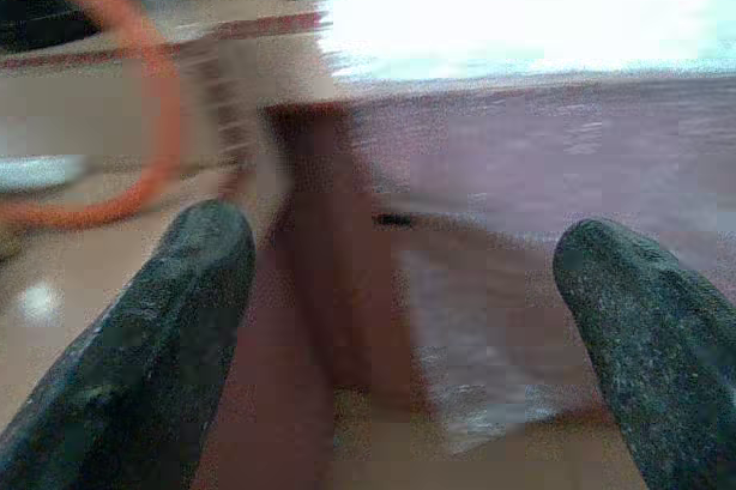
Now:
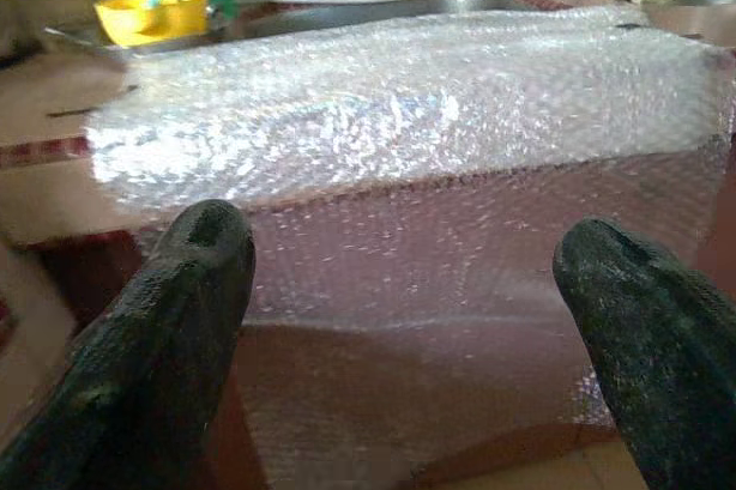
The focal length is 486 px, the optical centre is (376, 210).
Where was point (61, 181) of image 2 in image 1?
[293, 51]
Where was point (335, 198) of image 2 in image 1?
[534, 82]
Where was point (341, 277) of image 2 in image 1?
[523, 172]
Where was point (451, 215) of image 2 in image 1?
[656, 112]
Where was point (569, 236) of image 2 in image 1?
on the gripper
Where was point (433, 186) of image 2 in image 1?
[643, 76]
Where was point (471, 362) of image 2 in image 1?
hidden
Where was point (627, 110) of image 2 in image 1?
out of view
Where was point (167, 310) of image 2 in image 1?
on the gripper
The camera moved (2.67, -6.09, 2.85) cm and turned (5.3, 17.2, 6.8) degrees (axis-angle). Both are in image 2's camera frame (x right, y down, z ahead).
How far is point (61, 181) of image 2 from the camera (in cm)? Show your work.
Match in image 1: (293, 51)
Lens distortion: small
Corrected for the turn = (293, 51) rotated by (-5.3, -17.2, -6.8) degrees = (116, 106)
Parallax in y = 106 - 181 = -75 px
Pixels from centre = 106 - 210 = -104 px
Depth = (focal length × move down - pixels from centre × move ahead) / parallax = (486 × (-6.09) - (-104) × 2.85) / (-75) = (-2959.74 - (-296.4)) / (-75) = -2663.34 / (-75) = 35.5 cm
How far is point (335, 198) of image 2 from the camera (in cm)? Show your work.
Match in image 1: (534, 82)
Lens distortion: small
Corrected for the turn = (534, 82) rotated by (-5.3, -17.2, -6.8) degrees = (369, 126)
Parallax in y = 126 - 198 = -72 px
Pixels from centre = 126 - 210 = -84 px
Depth = (focal length × move down - pixels from centre × move ahead) / parallax = (486 × (-6.09) - (-84) × 2.85) / (-72) = (-2959.74 - (-239.4)) / (-72) = -2720.34 / (-72) = 37.8 cm
